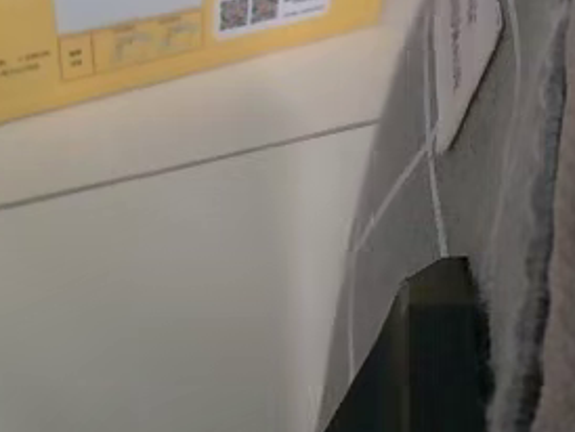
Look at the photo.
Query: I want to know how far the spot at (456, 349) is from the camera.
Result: Approx. 71 millimetres.
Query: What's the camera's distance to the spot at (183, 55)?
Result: Approx. 281 millimetres.
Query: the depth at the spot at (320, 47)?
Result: Approx. 312 millimetres.
